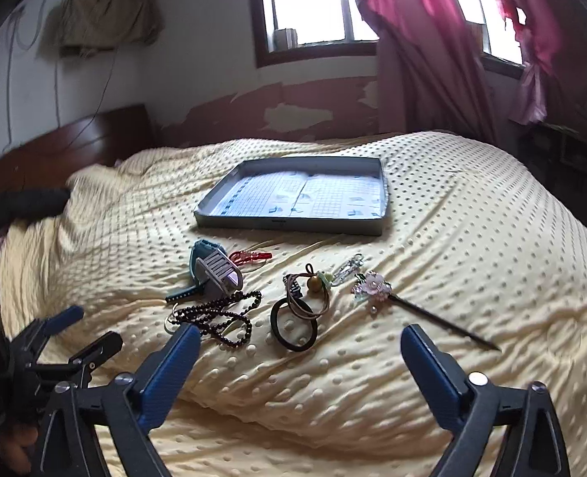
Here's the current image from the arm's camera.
Pick the nearer of the spot at (239, 63) and the spot at (358, 448). Reply in plain English.
Answer:
It looks like the spot at (358, 448) is nearer.
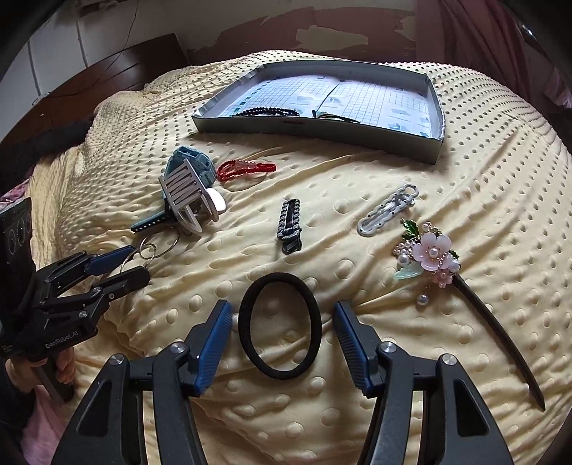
Pick the nearer of the spot at (215, 75) and the spot at (420, 161). Reply in plain English.
Answer:
It looks like the spot at (420, 161) is nearer.
